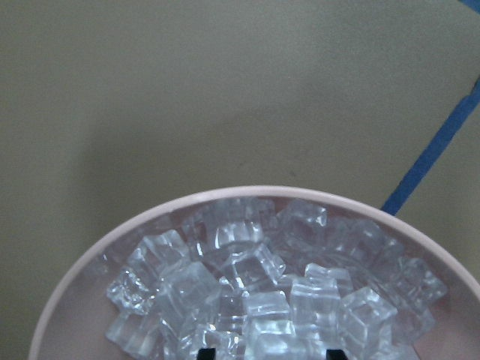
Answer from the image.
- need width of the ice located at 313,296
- Best guess: 2.2 centimeters.
